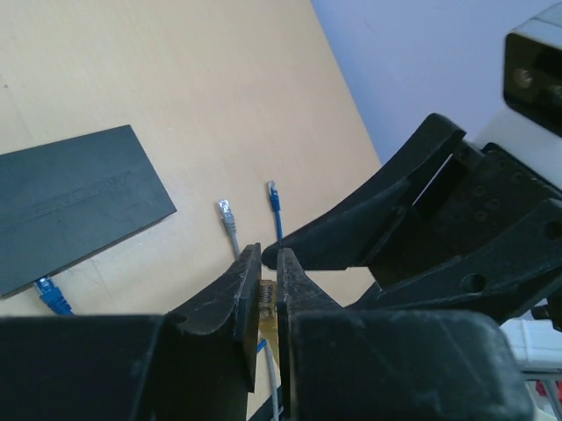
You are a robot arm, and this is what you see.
Q1. Is the spot at (282, 284) located more distant from the camera compared to the black switch at (75, 206)? Answer in JSON.
A1. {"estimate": false}

Q2. Give the depth of the blue plug at (53, 299) relative to the camera. Give it in cm. Answer in JSON.
A2. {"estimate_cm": 26.7}

Q3. The spot at (479, 384) or the table at (176, 79), farther from camera? Answer in JSON.
A3. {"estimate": "table at (176, 79)"}

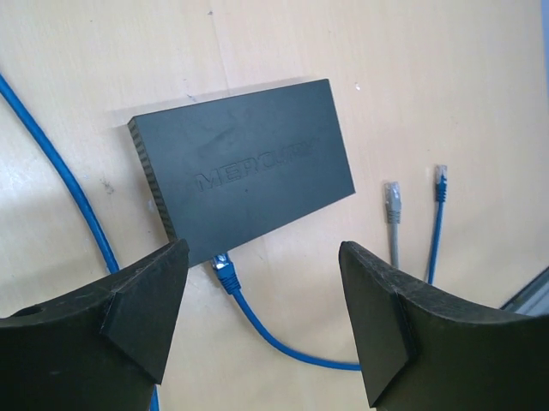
Q4. Is the blue plug at (225, 271) located more distant from the camera compared to the spot at (449, 257)? Answer in JSON.
A4. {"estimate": false}

Q5. Give the depth of the spot at (483, 142) relative to the camera. Give it in cm. Answer in JSON.
A5. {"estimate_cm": 45.4}

Q6. The spot at (208, 88) or the spot at (415, 304), farther from camera? Answer in JSON.
A6. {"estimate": "spot at (208, 88)"}

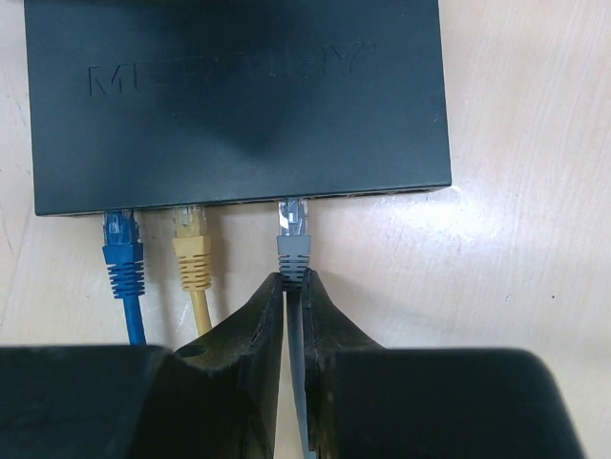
Q7. Is the flat black plastic switch at (239, 134) located more distant from the camera compared to the spot at (486, 198)? Answer in JSON.
A7. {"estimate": false}

Q8. Give the depth of the spot at (478, 414) relative to the camera. Give it in cm. Answer in JSON.
A8. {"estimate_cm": 3.1}

Q9. The spot at (424, 328) or the spot at (425, 76), farther from camera? Answer in JSON.
A9. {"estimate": "spot at (424, 328)"}

